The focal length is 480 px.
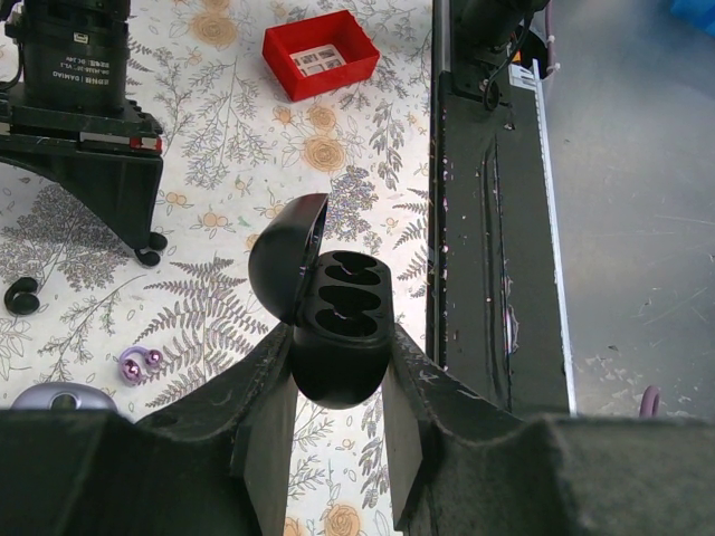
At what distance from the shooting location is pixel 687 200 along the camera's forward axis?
0.581m

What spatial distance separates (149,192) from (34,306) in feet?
0.376

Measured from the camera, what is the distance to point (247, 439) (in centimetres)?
6.4

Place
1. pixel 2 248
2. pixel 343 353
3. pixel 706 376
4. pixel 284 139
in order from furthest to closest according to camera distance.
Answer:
pixel 706 376 > pixel 284 139 > pixel 2 248 > pixel 343 353

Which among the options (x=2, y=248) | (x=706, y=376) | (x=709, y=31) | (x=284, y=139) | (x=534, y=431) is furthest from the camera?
(x=709, y=31)

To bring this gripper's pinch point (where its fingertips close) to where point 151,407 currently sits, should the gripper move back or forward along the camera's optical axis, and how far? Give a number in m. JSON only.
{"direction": "forward", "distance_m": 0.186}

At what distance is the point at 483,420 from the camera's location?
2.94 inches

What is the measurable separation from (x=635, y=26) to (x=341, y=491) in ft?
2.415

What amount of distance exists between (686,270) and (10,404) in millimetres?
644

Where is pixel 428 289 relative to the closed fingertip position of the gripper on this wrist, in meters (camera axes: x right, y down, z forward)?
(0.069, -0.001, 0.287)

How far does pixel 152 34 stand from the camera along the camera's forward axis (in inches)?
17.85

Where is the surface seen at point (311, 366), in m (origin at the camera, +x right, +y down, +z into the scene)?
(-0.011, 0.022, 0.108)

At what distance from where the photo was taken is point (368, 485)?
0.358m

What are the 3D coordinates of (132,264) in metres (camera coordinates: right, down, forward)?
(-0.175, -0.003, 0.368)

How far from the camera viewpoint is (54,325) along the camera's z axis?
0.336m

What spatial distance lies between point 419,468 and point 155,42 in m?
0.496

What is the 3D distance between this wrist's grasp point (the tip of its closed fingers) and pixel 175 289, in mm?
260

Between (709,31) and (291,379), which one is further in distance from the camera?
(709,31)

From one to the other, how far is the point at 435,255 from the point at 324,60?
23.5cm

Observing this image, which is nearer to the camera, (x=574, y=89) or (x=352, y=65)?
(x=352, y=65)

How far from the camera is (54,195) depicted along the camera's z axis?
1.214ft

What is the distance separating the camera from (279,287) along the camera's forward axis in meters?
0.106

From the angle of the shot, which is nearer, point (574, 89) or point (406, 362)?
point (406, 362)

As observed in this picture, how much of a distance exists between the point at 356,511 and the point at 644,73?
662mm

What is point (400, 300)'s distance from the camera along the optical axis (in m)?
0.423

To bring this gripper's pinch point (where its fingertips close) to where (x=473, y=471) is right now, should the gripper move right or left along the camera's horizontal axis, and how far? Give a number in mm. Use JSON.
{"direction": "right", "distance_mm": 17}

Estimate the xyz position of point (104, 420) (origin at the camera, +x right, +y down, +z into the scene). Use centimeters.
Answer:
(-1.8, 1.1, 3.4)
